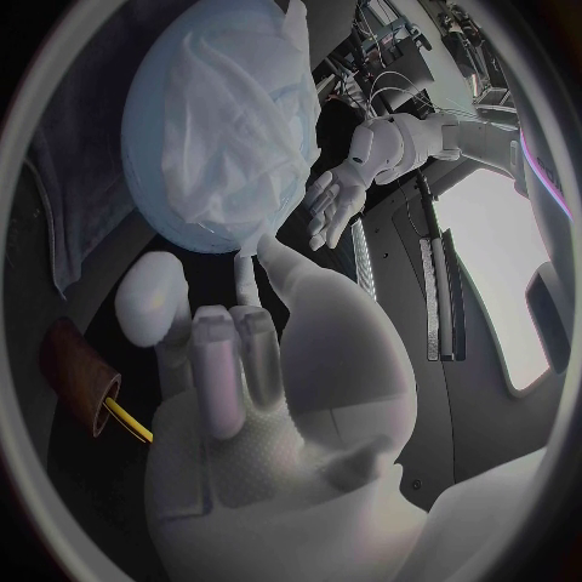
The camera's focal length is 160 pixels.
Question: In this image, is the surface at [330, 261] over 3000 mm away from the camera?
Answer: no

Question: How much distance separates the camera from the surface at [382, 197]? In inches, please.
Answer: 102.8

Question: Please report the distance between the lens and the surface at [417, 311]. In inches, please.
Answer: 56.8

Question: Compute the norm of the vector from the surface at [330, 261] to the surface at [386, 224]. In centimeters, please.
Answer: 148.9

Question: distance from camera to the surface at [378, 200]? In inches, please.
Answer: 105.5

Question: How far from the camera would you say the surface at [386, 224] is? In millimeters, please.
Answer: 2344

